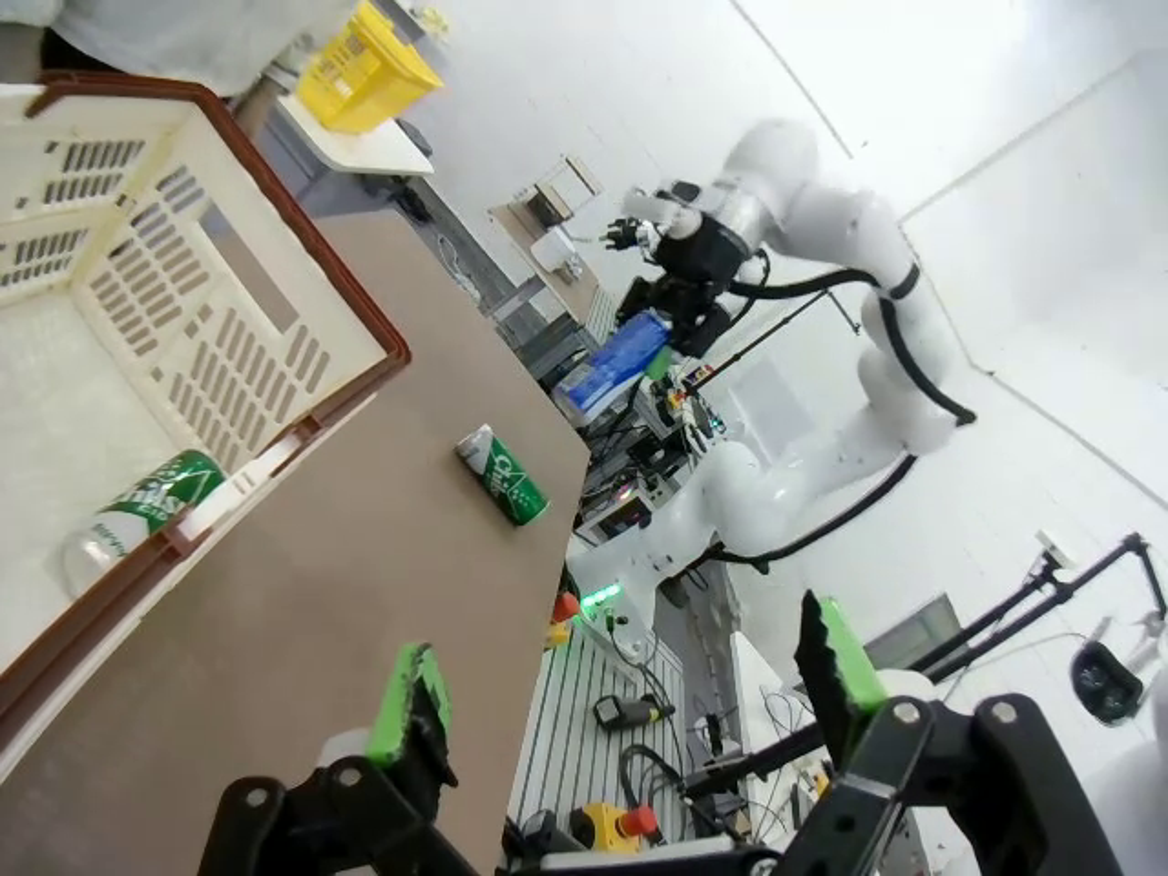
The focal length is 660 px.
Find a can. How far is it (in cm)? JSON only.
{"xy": [504, 479], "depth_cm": 82.5}
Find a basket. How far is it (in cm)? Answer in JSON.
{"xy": [367, 77], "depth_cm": 106.7}
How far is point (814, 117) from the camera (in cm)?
373.7
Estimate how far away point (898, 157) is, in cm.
376.1
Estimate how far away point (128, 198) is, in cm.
37.2
